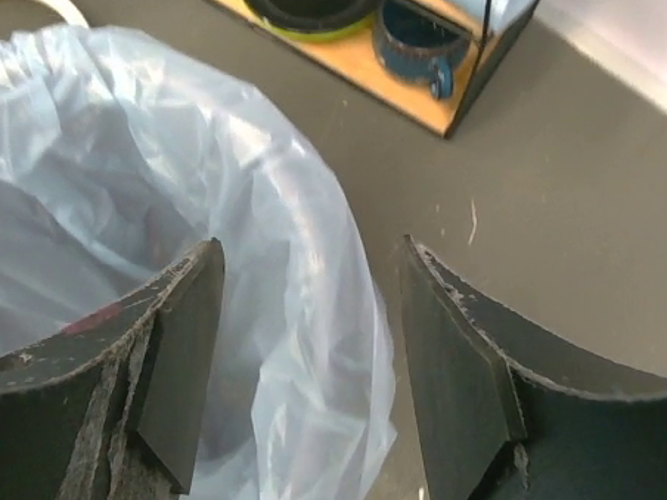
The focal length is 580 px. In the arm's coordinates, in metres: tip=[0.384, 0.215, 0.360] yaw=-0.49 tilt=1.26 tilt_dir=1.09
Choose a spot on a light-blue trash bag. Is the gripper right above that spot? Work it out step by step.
Light-blue trash bag: pixel (34, 173)
Spot straight below the gripper: (316, 295)
Gap right in the picture ≈ -0.125 m
Gap up in the picture ≈ 0.057 m
Picture right, in the arm's axes = (cos(yaw), sin(yaw)) = (cos(-0.49), sin(-0.49)) = (0.882, -0.471)
Picture up, in the arm's axes = (-sin(yaw), cos(yaw)) = (0.471, 0.882)
Move = gap right × picture right + gap up × picture up = -0.125 × (0.882, -0.471) + 0.057 × (0.471, 0.882) = (-0.083, 0.109) m
Target = tip + move = (0.384, 0.215) + (-0.083, 0.109) = (0.301, 0.324) m
Length of the move = √((-0.083)² + 0.109²) = 0.137 m
Lined up (within 0.02 m)? 0.137 ≥ 0.02, so no
